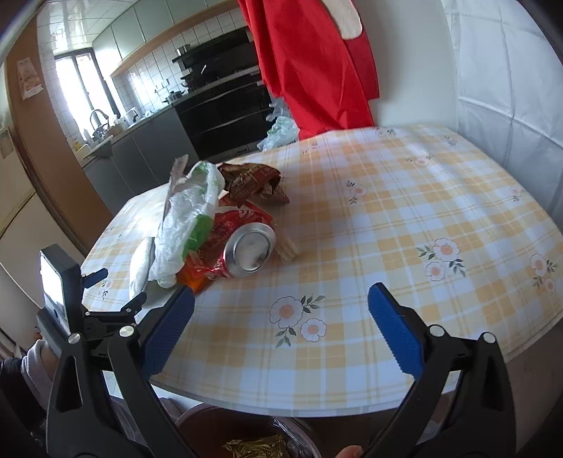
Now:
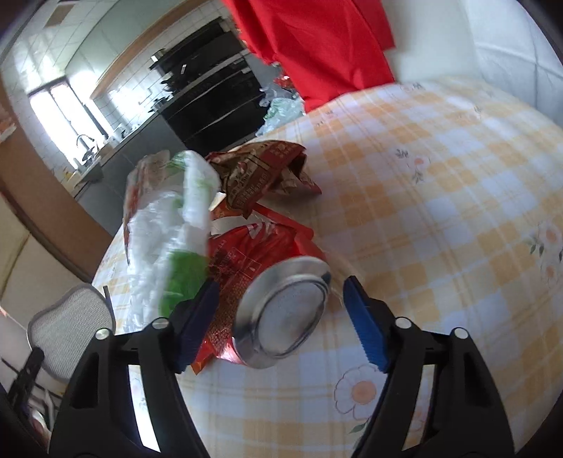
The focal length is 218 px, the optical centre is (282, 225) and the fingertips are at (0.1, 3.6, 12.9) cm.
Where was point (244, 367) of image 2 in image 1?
[221, 290]
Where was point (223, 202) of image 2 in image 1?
[226, 196]
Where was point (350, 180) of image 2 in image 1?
[309, 196]
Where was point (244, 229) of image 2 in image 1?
[236, 212]
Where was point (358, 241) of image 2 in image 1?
[302, 232]
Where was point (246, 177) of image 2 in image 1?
[243, 184]
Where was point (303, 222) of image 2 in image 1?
[271, 215]
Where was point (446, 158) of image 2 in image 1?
[379, 190]
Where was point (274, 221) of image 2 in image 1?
[253, 210]
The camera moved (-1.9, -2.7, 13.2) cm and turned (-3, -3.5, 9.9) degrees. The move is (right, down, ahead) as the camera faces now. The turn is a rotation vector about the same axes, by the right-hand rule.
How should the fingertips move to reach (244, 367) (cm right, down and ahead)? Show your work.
Match in image 1: (221, 290)
Lens distortion: too large to triangulate
Depth by eye ≈ 15.0 cm
Right of the camera ≈ -3.2 cm
Down from the camera ≈ 11.8 cm
From the fingertips = (right, down, depth) − fingertips = (-3.2, 11.8, 15.0) − (0.1, 3.6, 12.9) = (-3.3, 8.2, 2.1) cm
Is that point where the fingertips would close? no
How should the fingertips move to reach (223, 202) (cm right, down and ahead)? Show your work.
Match in image 1: (226, 196)
Lens distortion: too large to triangulate
Depth by eye ≈ 21.0 cm
Right of the camera = (x − centre x) × depth / focal length = (223 − 282) × 21.0 / 218 = -5.7 cm
Down from the camera = (y − centre y) × depth / focal length = (202 − 225) × 21.0 / 218 = -2.2 cm
From the fingertips = (right, down, depth) − fingertips = (-5.7, -2.2, 21.0) − (0.1, 3.6, 12.9) = (-5.8, -5.8, 8.1) cm
Is that point where the fingertips would close? no
